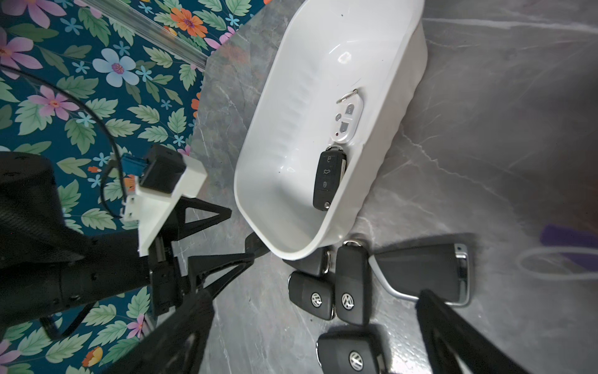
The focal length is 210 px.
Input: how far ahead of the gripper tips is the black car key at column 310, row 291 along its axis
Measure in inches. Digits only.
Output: 3.4
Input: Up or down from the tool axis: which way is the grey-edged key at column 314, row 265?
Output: down
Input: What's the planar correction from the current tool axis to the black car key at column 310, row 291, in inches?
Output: right: 0.1, down: 4.1
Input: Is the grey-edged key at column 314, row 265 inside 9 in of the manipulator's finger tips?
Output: Yes.
